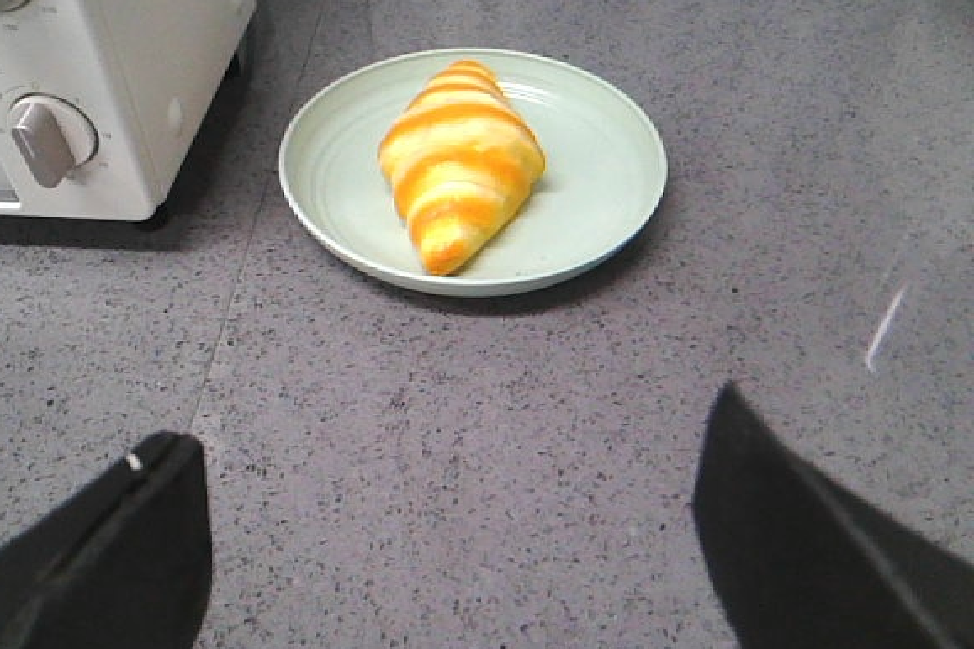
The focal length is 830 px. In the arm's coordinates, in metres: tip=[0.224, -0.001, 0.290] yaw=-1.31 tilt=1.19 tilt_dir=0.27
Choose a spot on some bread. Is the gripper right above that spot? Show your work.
Bread: pixel (460, 153)
Where the gripper would land: below the picture
Gap right in the picture ~ 0.005 m
Gap up in the picture ~ 0.262 m
Picture right, in the arm's axes = (cos(yaw), sin(yaw)) = (cos(-1.31), sin(-1.31)) = (0.258, -0.966)
Picture up, in the arm's axes = (-sin(yaw), cos(yaw)) = (0.966, 0.258)
Move = gap right * picture right + gap up * picture up = 0.005 * (0.258, -0.966) + 0.262 * (0.966, 0.258) = (0.254, 0.063) m
New position = tip + move = (0.224, -0.001) + (0.254, 0.063) = (0.478, 0.062) m
Length of the move = sqrt(0.254**2 + 0.063**2) = 0.262 m
Lined up (within 0.02 m)? 0.262 >= 0.02, so no
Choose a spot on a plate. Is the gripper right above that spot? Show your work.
Plate: pixel (598, 194)
Where the gripper would land: below the picture
Gap right in the picture ~ 0.076 m
Gap up in the picture ~ 0.278 m
Picture right, in the arm's axes = (cos(yaw), sin(yaw)) = (cos(-1.31), sin(-1.31)) = (0.258, -0.966)
Picture up, in the arm's axes = (-sin(yaw), cos(yaw)) = (0.966, 0.258)
Move = gap right * picture right + gap up * picture up = 0.076 * (0.258, -0.966) + 0.278 * (0.966, 0.258) = (0.288, -0.002) m
New position = tip + move = (0.224, -0.001) + (0.288, -0.002) = (0.512, -0.003) m
Length of the move = sqrt(0.288**2 + (-0.002)**2) = 0.288 m
Lined up (within 0.02 m)? 0.288 >= 0.02, so no
